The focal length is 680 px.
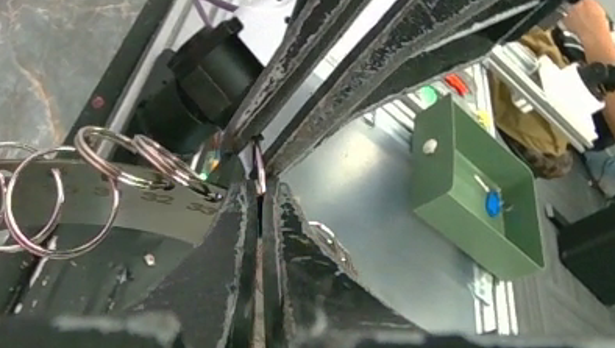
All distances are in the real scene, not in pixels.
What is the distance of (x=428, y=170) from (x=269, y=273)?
2.598 ft

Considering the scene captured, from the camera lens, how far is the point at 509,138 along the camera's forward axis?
5.141 feet

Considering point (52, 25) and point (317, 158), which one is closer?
point (52, 25)

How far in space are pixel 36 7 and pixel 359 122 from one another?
437 mm

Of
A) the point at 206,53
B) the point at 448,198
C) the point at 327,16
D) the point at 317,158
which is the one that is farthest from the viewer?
the point at 448,198

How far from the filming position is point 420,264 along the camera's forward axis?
0.826 metres

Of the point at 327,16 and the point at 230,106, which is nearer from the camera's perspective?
the point at 327,16

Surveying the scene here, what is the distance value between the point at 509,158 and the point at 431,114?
148 millimetres

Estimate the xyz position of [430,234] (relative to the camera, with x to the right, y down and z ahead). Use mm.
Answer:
(153, 75, 874)

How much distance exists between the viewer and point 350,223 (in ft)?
2.500

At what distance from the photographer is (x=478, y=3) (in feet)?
0.419

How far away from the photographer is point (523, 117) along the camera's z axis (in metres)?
1.550

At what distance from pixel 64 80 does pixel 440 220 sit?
49.8 cm

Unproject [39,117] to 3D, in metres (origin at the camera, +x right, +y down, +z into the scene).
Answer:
(-0.216, -0.045, 0.530)

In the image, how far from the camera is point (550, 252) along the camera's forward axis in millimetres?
3181

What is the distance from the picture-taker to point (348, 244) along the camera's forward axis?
742 mm

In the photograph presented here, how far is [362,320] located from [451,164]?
31.00 inches

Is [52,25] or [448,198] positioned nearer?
[52,25]

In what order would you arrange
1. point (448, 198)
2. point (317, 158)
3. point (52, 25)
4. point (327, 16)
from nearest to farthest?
point (327, 16), point (52, 25), point (317, 158), point (448, 198)

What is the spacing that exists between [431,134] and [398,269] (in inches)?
8.37

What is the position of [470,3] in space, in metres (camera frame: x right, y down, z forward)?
(0.031, -0.032, 0.127)

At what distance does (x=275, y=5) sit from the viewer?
511mm

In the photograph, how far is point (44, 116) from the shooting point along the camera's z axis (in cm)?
53.4
